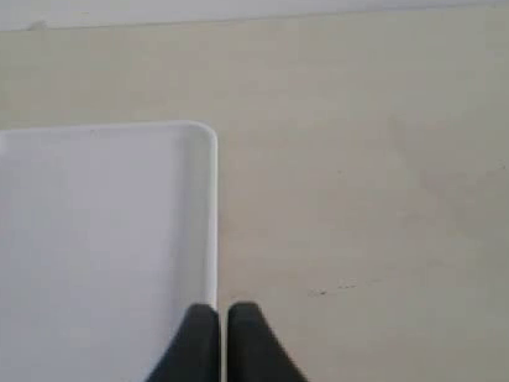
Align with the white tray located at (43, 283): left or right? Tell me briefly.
Hmm, left.
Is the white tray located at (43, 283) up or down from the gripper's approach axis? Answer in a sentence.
It's down in the gripper's frame.
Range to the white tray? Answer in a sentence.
I'd estimate 38.7 cm.
